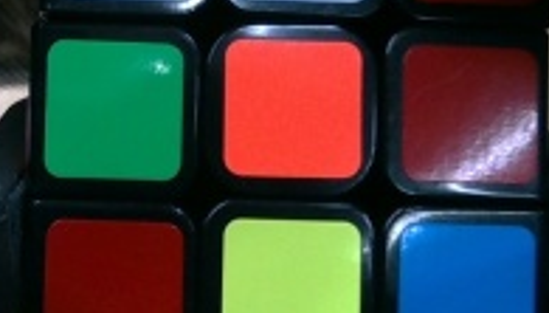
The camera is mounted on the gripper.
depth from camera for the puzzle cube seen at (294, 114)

About 74 mm.

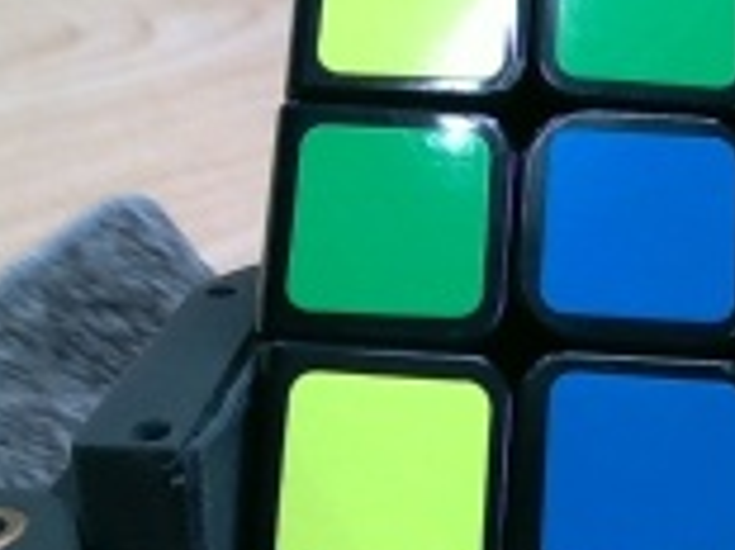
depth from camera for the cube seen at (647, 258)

About 85 mm.

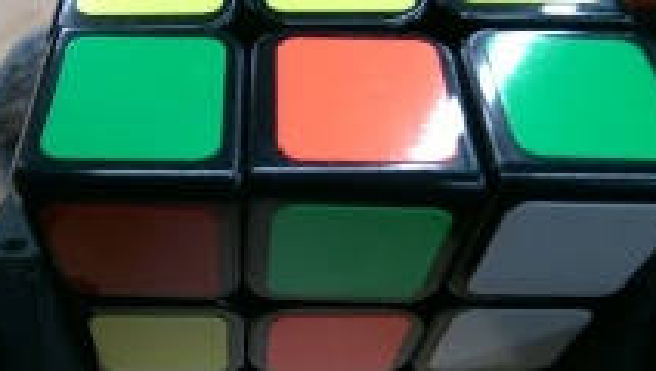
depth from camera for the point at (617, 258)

About 74 mm.

